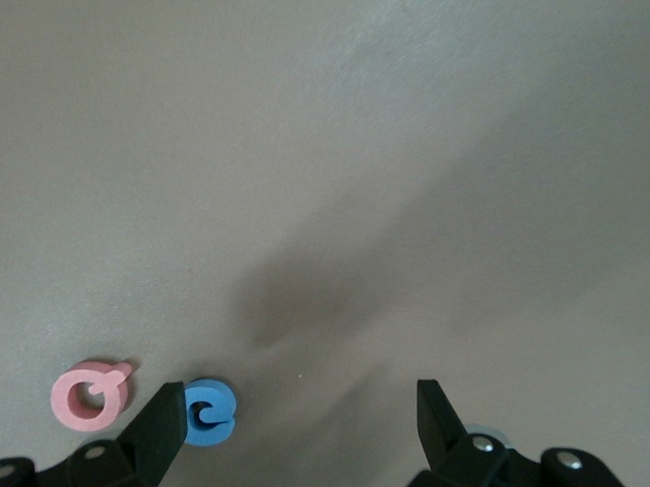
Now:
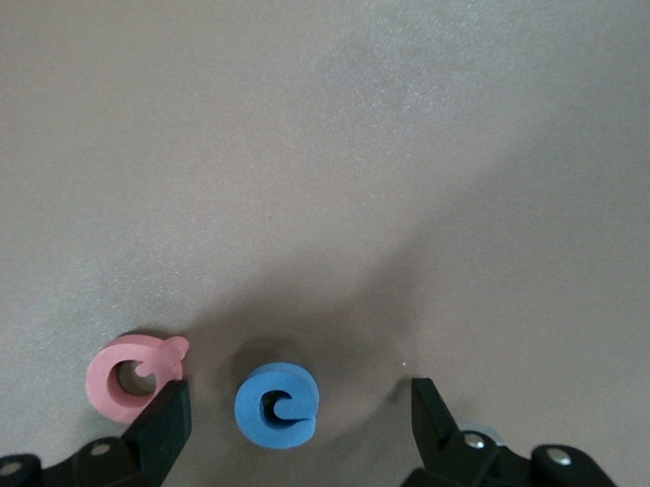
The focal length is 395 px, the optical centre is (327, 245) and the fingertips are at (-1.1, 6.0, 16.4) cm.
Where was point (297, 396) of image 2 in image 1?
[217, 404]
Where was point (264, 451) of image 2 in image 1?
[196, 449]
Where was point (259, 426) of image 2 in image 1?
[189, 429]
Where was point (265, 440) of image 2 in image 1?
[194, 440]
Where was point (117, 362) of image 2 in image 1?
[74, 384]
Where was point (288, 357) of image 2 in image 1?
[213, 374]
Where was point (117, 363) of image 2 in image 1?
[74, 385]
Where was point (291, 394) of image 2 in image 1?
[212, 403]
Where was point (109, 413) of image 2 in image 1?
[70, 424]
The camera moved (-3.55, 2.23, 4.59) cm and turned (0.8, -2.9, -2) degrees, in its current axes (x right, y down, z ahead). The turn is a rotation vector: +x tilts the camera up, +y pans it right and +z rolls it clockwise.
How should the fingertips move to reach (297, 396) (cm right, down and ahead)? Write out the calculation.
In image 1: (217, 404)
Lens distortion: small
With the camera's turn undone = (217, 404) rotated by (-0.8, 2.9, 2) degrees = (232, 405)
Parallax in x = 232 - 297 = -65 px
Pixels from centre = 232 - 327 = -95 px
Depth = (focal length · move right - pixels from centre · move ahead) / parallax = (395 · (-3.55) - (-95) · 4.59) / (-65) = (-1402.25 - (-436.05)) / (-65) = -966.2 / (-65) = 14.9 cm
Right of the camera = (x - centre x) · depth / focal length = (297 - 327) · 14.9 / 395 = -1.1 cm
Down from the camera = (y - centre y) · depth / focal length = (396 - 245) · 14.9 / 395 = 5.7 cm
Offset = (right, down, depth) - fingertips = (-1.1, 5.7, 14.9) - (-1.1, 6.0, 16.4) = (0.0, -0.3, -1.5) cm
Would closing now pinch that exact spot? yes
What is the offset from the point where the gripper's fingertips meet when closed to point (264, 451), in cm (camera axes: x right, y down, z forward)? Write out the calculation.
In image 1: (196, 449)
Lens distortion: small
With the camera's turn undone = (196, 449) rotated by (-0.8, 2.9, 2) degrees = (210, 448)
Parallax in x = 210 - 264 = -54 px
Pixels from centre = 210 - 327 = -117 px
Depth = (focal length · move right - pixels from centre · move ahead) / parallax = (395 · (-3.55) - (-117) · 4.59) / (-54) = (-1402.25 - (-537.03)) / (-54) = -865.22 / (-54) = 16.0 cm
Right of the camera ≈ -2.6 cm
Down from the camera ≈ 8.5 cm
Offset = (right, down, depth) - fingertips = (-2.6, 8.5, 16.0) - (-1.1, 6.0, 16.4) = (-1.5, 2.5, -0.4) cm
Would closing now pinch that exact spot? no
